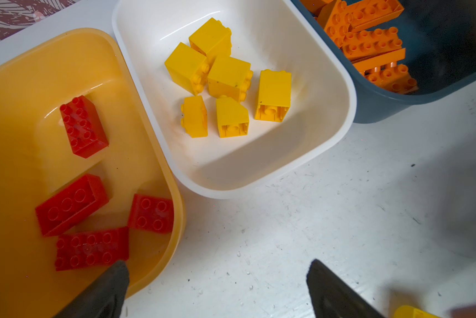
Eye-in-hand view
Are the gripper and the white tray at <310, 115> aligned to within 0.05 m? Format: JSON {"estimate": false}
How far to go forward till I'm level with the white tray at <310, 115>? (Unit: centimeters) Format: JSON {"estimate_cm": 13.8}
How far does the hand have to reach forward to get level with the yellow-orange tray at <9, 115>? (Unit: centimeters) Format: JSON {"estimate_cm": 15.1}
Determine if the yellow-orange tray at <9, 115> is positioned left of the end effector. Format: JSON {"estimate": true}
